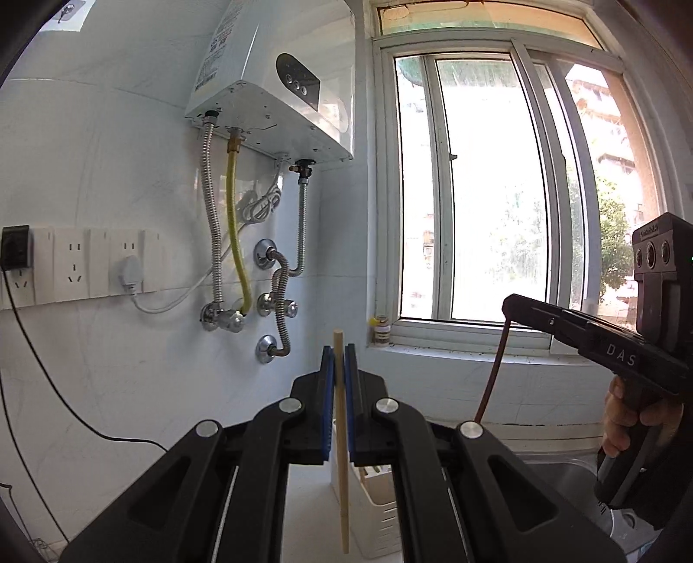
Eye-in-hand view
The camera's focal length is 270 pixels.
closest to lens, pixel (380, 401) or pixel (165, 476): pixel (165, 476)
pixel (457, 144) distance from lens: 0.650m
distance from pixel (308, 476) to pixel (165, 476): 0.541m
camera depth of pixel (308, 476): 0.459m
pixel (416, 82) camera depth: 0.657m
